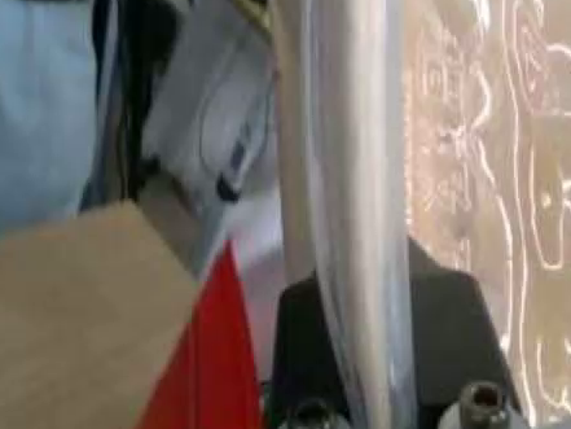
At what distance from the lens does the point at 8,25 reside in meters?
0.620

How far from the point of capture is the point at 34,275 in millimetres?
495

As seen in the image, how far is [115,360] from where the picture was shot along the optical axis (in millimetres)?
483

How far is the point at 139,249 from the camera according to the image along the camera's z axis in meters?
0.579
